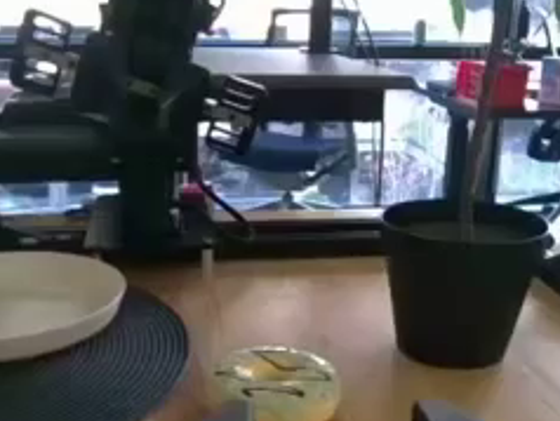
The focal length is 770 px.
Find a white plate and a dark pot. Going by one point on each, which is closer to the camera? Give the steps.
White plate: pixel (1, 306), depth ≈ 62.5 cm
Dark pot: pixel (460, 281), depth ≈ 51.0 cm
Comparison: 51.0 < 62.5
Closer: dark pot
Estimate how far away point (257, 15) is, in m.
3.31
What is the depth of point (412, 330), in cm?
55.1
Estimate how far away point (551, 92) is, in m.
2.57
